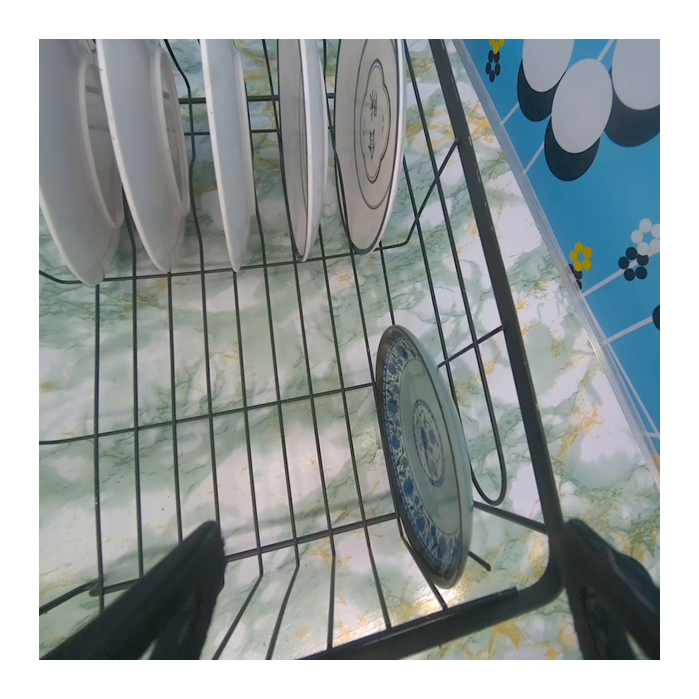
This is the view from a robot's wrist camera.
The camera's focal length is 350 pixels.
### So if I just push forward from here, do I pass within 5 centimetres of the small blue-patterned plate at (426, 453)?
No

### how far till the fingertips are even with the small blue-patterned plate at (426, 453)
9.9 centimetres

